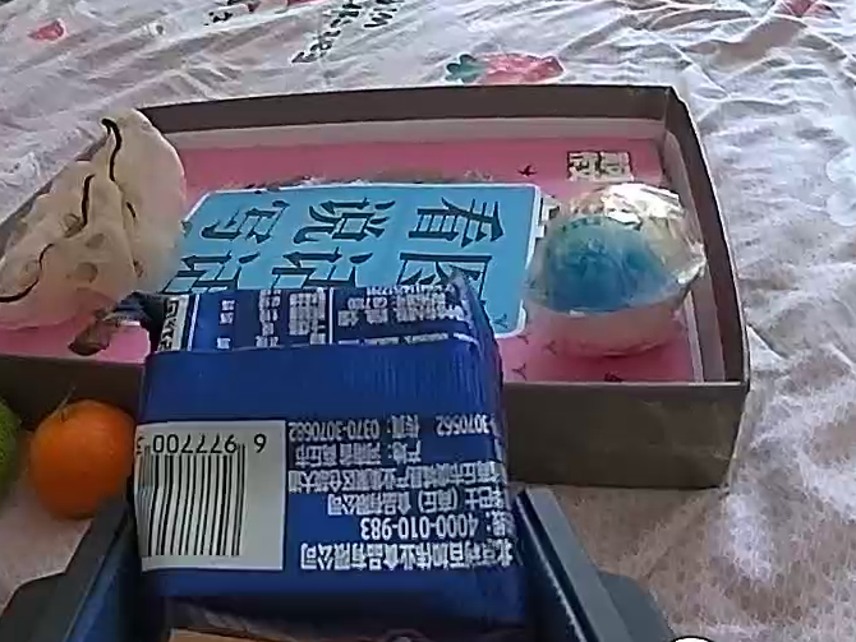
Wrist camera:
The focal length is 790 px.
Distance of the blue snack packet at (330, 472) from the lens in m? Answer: around 0.104 metres
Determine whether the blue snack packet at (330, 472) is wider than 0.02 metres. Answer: yes
